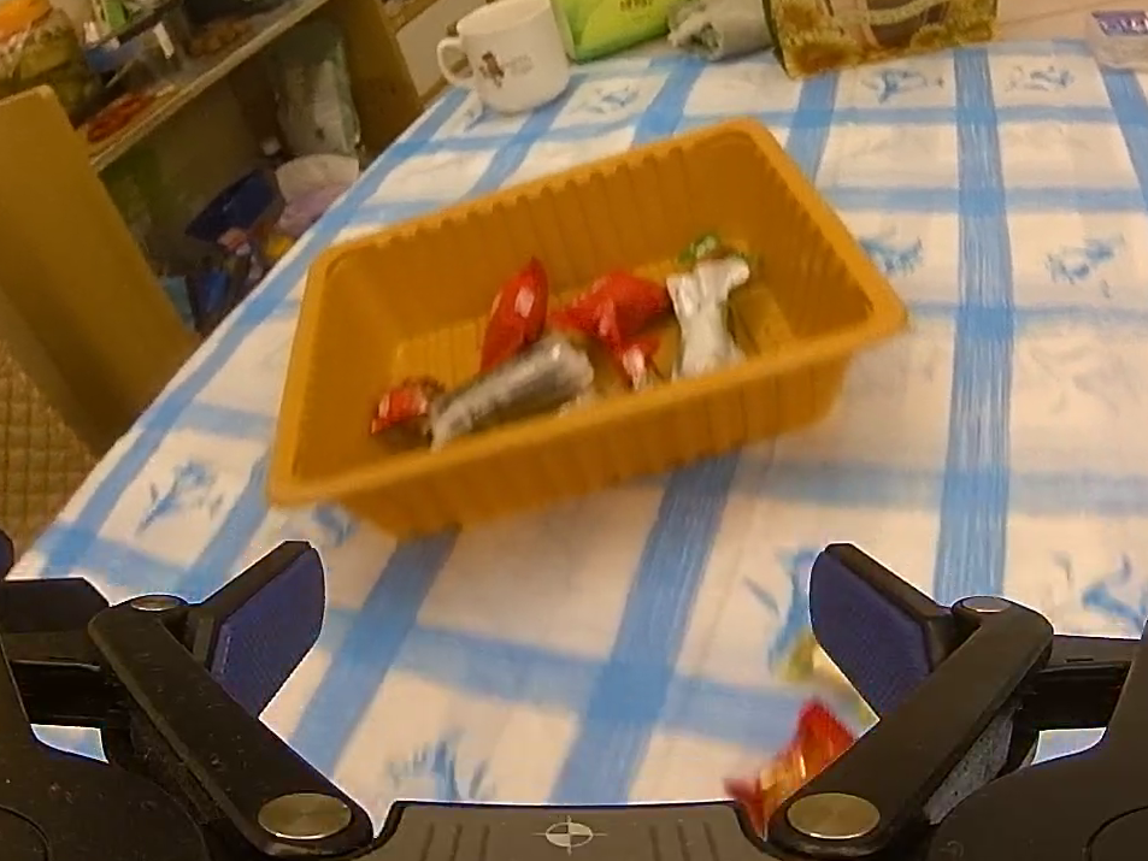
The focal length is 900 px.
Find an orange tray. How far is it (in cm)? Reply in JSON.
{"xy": [451, 472], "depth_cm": 36.6}
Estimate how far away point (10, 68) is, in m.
1.00
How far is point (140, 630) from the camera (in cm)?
8.2
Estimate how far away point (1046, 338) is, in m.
0.39
